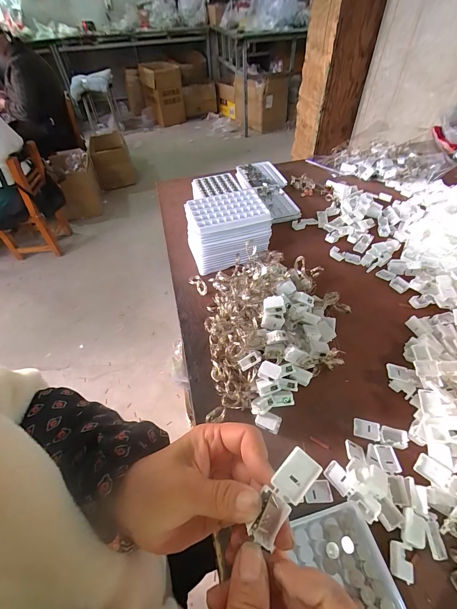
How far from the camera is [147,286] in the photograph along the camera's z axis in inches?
63.56

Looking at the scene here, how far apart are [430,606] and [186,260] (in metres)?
0.524

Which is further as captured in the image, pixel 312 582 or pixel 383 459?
pixel 383 459

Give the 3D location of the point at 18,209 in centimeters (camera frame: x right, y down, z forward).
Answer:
(-107.5, -48.5, 141.6)

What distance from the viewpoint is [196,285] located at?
1.598 ft

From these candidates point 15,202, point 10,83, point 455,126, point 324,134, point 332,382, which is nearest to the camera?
point 332,382

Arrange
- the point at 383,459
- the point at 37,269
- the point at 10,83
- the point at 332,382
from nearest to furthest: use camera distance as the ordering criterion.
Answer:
the point at 383,459 < the point at 332,382 < the point at 37,269 < the point at 10,83

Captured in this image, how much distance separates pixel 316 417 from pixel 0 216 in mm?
1760

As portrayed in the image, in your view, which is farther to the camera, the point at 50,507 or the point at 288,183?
the point at 288,183

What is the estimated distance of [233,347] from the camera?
1.172 feet

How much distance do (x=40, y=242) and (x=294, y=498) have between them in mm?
2205

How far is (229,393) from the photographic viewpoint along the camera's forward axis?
0.334 meters

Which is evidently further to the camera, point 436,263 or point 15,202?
point 15,202

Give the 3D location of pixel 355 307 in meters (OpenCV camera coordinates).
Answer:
(0.203, 0.005, 0.443)

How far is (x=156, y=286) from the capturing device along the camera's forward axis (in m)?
1.582

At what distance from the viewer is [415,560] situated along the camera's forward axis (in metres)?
0.251

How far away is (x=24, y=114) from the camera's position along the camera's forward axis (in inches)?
73.05

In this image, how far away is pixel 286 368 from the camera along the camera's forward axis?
34.2cm

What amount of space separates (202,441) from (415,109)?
1.240 m

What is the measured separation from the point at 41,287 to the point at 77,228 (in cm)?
54.2

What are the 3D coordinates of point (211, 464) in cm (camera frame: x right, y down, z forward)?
(-1.2, 11.9, 20.7)

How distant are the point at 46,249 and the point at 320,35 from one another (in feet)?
5.471

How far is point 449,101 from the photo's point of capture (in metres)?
0.826
